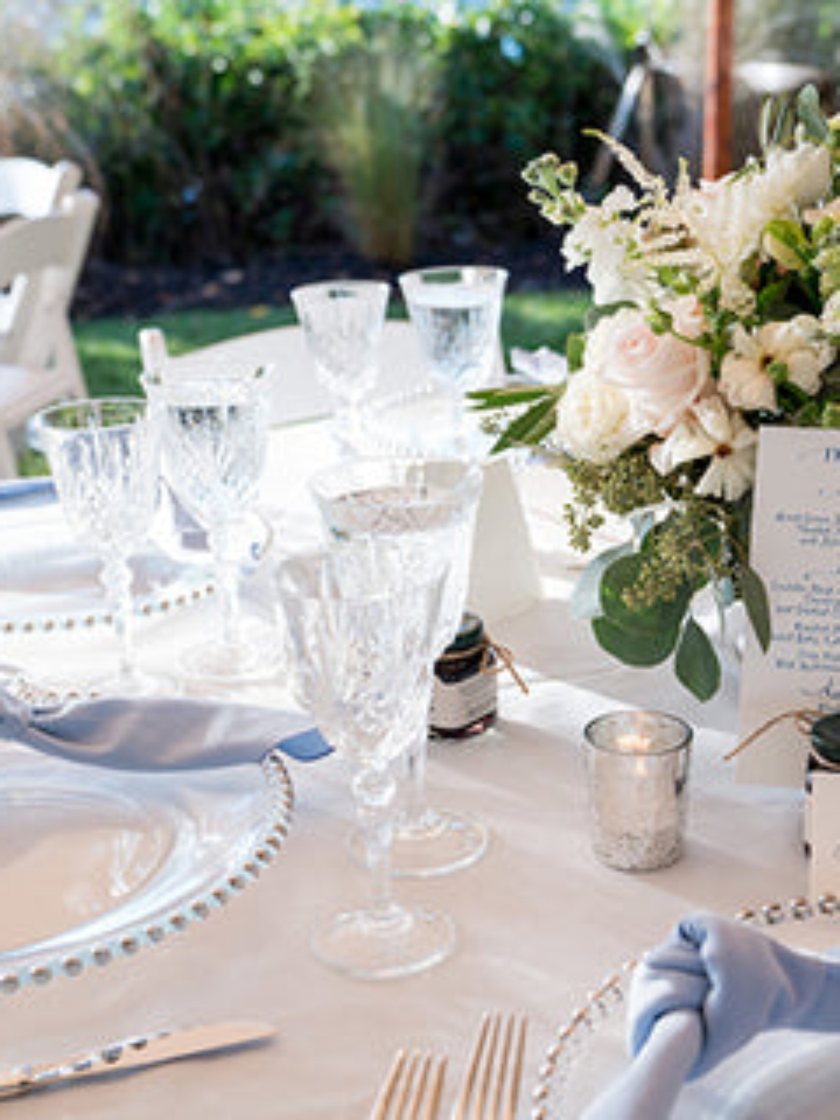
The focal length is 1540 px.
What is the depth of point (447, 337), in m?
1.42
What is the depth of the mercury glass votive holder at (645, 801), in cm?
89.6
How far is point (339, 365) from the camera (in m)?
1.44
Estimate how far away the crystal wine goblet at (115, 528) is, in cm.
111.3
